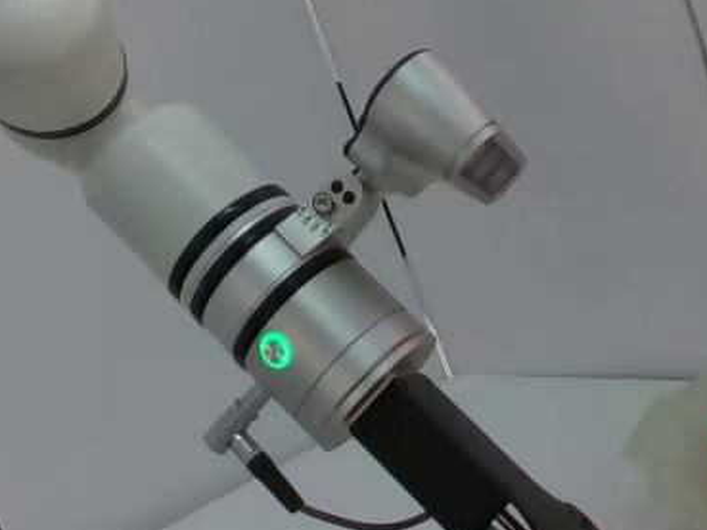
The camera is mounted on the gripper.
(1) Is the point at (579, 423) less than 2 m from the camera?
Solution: Yes
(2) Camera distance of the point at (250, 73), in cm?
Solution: 100.4 cm
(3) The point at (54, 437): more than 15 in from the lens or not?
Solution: Yes
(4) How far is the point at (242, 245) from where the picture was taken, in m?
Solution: 0.426 m
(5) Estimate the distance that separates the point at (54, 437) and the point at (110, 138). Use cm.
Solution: 53.6 cm
